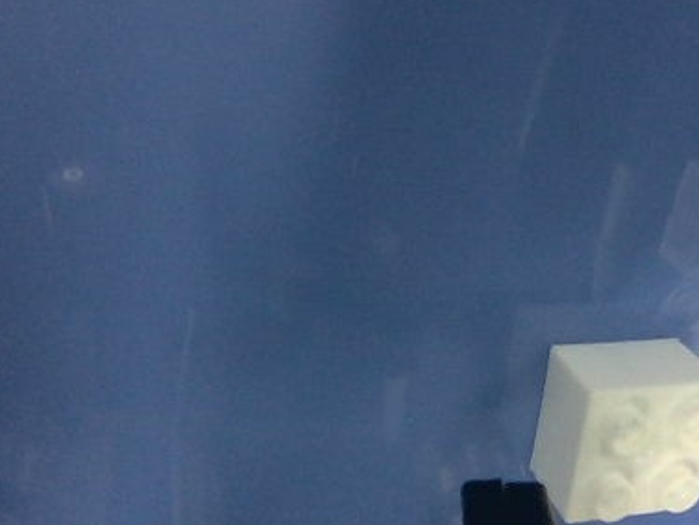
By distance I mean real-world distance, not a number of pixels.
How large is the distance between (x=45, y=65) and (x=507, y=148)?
0.079 meters

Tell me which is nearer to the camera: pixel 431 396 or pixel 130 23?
pixel 130 23

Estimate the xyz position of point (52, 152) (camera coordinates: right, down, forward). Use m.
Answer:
(-0.047, -0.017, 0.140)

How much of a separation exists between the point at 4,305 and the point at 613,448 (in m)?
0.114

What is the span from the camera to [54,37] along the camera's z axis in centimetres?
13.3

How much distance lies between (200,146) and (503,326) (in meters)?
0.071

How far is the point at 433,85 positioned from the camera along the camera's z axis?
0.149 m

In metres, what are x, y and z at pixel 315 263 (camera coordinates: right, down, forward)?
(-0.006, 0.000, 0.158)

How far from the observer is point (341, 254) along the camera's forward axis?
0.520ft

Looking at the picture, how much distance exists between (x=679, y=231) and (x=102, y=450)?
0.121 m

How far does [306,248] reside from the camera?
15.7 centimetres

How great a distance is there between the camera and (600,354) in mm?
176

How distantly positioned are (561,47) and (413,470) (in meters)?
0.093

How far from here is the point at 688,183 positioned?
0.169m

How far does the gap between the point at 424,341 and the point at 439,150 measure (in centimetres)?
4.0

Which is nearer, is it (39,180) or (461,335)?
(39,180)

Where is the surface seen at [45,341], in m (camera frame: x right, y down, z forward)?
(-0.052, 0.013, 0.153)

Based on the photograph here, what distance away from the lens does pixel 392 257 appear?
161 millimetres

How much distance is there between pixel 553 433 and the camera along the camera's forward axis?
0.581 ft

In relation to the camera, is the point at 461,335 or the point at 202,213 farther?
the point at 461,335

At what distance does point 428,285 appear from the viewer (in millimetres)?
165
